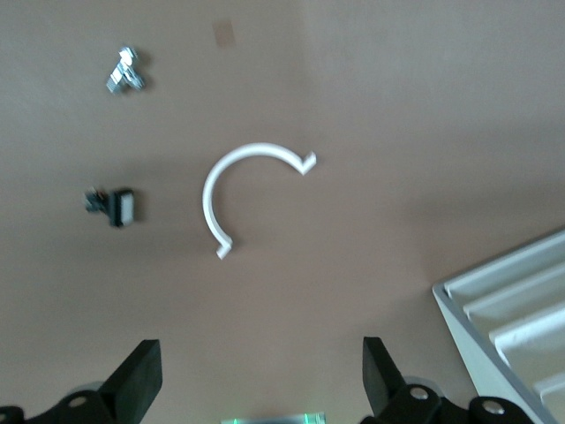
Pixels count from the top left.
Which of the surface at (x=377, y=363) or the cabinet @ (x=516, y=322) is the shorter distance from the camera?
the surface at (x=377, y=363)
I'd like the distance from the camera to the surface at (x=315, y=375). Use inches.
I'd say 23.6 in.
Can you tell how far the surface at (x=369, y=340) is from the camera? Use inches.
5.6 in or so.
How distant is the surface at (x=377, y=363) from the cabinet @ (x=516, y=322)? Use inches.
~14.9 in
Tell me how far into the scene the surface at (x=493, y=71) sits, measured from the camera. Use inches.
It's roughly 17.7 in from the lens.
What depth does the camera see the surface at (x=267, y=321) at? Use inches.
About 22.1 in.
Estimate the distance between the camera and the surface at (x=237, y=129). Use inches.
18.2 in from the camera.
